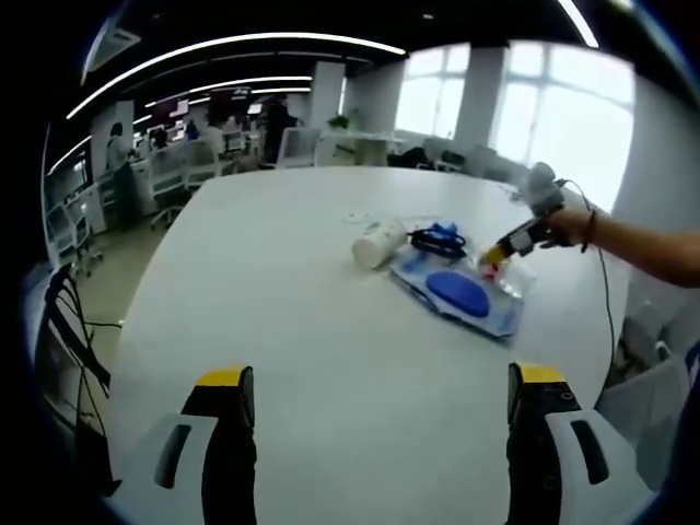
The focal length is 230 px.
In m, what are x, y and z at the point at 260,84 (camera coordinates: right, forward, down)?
(-2.801, 3.934, -4.628)

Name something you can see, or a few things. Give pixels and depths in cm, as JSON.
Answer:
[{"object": "white tabletop", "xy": [273, 284], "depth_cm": 31.9}]

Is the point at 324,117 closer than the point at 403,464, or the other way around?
the point at 403,464

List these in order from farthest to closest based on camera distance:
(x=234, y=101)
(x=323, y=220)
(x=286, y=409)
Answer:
1. (x=234, y=101)
2. (x=323, y=220)
3. (x=286, y=409)

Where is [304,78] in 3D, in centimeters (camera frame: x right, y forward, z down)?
(-175.0, 428.9, -492.4)

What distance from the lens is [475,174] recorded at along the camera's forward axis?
198.4cm

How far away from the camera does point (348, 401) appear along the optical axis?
0.652ft

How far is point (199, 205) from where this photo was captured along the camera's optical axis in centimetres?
53.4

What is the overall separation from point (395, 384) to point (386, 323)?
86mm

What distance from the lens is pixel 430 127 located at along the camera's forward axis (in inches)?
126.59

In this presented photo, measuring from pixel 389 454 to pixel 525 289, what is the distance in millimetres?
382

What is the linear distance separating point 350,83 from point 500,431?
7021 mm

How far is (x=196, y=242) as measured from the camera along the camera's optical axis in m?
0.380

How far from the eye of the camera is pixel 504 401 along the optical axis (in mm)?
203

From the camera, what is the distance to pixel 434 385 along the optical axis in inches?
8.73

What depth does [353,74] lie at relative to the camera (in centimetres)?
469.8

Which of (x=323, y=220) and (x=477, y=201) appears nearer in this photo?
(x=323, y=220)

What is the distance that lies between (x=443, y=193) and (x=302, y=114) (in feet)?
19.105
